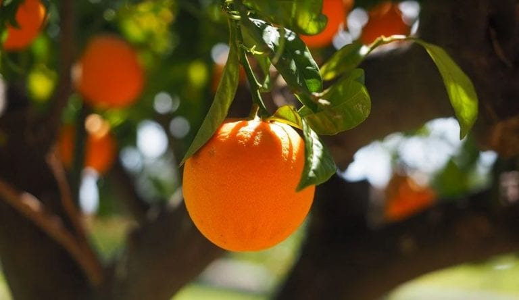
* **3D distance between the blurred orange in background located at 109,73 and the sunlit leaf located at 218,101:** 430 millimeters
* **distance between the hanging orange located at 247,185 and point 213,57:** 466 millimeters
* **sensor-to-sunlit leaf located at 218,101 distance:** 667 millimeters
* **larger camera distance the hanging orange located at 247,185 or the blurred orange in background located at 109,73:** The blurred orange in background
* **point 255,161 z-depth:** 666 millimeters
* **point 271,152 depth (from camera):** 666 millimeters
